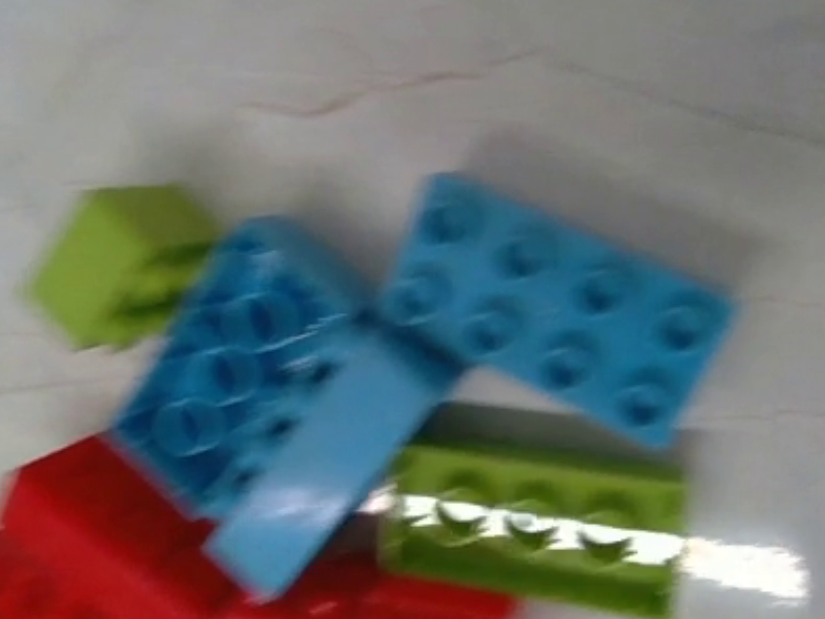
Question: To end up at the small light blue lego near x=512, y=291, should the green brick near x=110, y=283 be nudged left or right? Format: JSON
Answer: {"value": "right"}

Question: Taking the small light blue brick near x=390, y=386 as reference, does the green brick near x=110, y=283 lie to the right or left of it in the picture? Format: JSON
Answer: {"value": "left"}

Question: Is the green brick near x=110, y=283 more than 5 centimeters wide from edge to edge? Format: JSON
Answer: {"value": false}

